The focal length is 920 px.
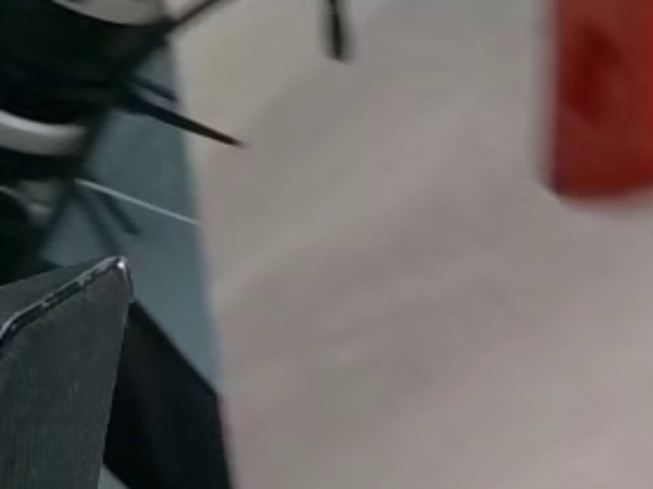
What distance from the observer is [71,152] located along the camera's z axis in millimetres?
308

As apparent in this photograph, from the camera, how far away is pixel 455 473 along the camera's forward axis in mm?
227

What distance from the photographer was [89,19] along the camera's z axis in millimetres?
274

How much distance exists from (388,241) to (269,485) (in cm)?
8.4

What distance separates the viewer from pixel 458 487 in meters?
0.224

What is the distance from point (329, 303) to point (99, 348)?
0.667ft

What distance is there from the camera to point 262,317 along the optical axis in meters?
0.317

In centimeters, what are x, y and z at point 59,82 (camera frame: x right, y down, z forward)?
(-8.3, -5.1, 28.8)

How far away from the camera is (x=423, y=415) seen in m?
0.245

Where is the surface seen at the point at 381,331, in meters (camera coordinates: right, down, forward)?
(0.017, 0.026, 0.276)

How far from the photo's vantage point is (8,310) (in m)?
0.083

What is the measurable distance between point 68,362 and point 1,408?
0.015 metres

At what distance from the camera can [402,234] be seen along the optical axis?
0.295m

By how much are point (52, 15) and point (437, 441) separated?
0.540 feet

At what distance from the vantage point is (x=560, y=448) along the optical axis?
0.211 m

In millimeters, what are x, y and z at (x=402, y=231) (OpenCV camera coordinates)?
(25, -4, 295)
